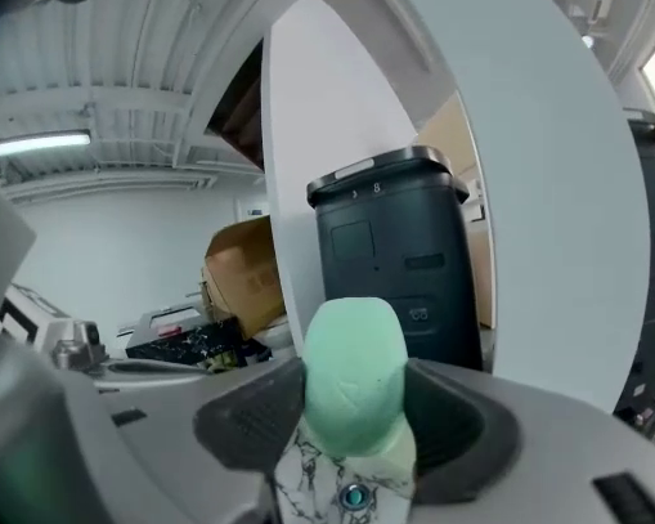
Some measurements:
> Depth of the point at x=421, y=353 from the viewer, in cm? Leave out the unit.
54
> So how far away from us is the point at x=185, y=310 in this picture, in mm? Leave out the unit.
1259
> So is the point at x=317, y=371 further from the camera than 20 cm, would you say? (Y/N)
N.
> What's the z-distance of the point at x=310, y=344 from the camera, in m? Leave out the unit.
0.10
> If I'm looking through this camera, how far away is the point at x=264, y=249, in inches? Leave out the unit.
43
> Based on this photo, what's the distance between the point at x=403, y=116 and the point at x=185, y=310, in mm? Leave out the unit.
3473
